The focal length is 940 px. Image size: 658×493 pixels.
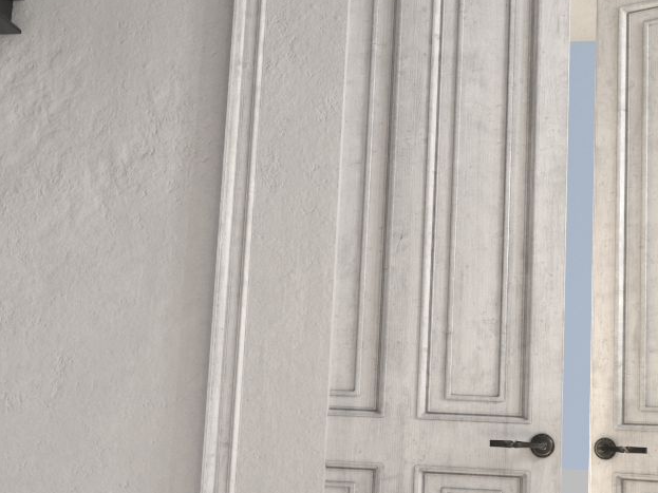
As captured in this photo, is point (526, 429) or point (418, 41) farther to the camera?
point (418, 41)

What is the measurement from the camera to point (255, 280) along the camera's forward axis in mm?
3306

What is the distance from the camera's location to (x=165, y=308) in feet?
11.0

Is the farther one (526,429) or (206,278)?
(206,278)

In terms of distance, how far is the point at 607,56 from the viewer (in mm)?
3633

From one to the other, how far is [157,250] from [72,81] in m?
0.75

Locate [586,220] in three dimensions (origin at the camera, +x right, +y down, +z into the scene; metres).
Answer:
(11.65, -1.19, 42.06)

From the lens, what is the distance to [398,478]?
3.08 meters

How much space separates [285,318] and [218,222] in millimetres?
432

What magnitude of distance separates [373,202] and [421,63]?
1.72 ft

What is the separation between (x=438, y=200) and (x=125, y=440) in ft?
4.55

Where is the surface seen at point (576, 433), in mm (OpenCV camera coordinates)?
(11409, 8615, 42306)

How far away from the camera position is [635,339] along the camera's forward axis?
336cm

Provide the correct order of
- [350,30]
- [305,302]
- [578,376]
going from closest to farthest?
[305,302], [350,30], [578,376]

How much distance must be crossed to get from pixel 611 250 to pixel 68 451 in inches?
82.9

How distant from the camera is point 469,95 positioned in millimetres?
3334

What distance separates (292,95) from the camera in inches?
135

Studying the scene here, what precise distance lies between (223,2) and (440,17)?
81 centimetres

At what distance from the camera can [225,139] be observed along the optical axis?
11.1 feet

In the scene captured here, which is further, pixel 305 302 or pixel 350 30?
pixel 350 30

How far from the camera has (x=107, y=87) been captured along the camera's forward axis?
11.7ft

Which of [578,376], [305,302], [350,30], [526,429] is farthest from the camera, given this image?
[578,376]

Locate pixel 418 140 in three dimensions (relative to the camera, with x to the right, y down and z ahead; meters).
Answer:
(0.32, -0.37, 3.31)
